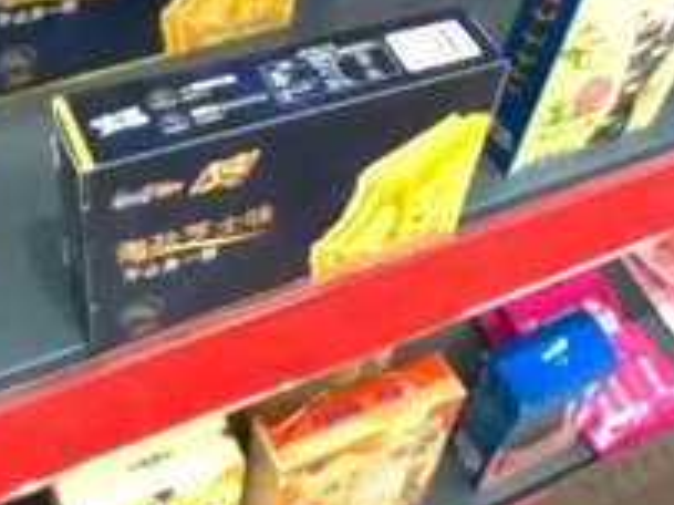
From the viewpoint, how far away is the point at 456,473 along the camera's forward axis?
3.056ft

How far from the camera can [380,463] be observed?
0.799m

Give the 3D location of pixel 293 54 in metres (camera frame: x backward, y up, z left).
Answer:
(-0.382, 0.070, 0.017)

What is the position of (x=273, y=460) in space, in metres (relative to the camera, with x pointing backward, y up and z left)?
(-0.732, -0.138, 0.045)

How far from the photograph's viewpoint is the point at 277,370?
1.534 ft

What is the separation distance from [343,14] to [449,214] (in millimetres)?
168

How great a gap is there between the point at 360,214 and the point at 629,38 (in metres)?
0.144

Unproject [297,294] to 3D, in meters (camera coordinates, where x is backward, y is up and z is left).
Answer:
(-0.455, -0.017, 0.018)

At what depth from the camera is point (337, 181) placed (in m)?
0.406

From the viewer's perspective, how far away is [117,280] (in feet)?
1.292

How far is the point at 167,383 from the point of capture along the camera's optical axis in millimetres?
444

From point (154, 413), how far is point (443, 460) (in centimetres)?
52.8

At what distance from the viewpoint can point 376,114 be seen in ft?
1.263

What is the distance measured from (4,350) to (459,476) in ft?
1.895

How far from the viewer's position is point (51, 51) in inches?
19.87

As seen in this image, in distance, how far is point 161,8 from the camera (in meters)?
0.524

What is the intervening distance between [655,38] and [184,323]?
239 millimetres
